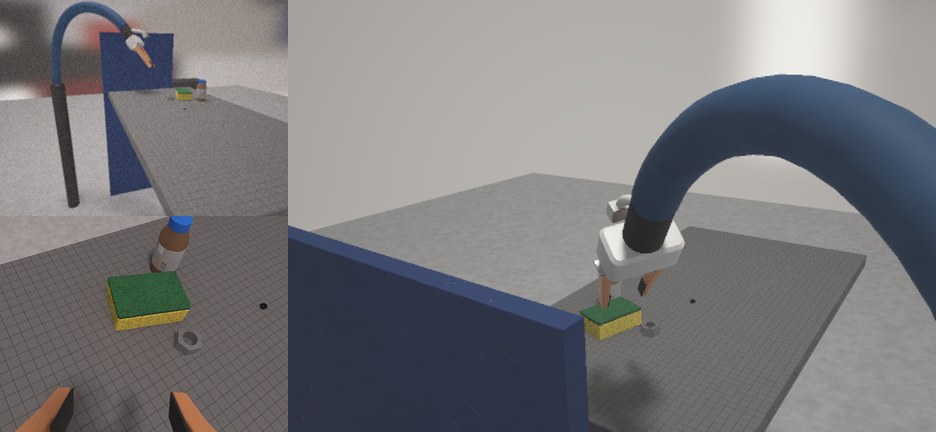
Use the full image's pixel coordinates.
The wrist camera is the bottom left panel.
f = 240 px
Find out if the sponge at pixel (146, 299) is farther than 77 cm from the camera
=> no
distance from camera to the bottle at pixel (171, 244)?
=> Close to 33.1 cm.
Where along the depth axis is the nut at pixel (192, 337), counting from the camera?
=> About 33.1 cm from the camera.
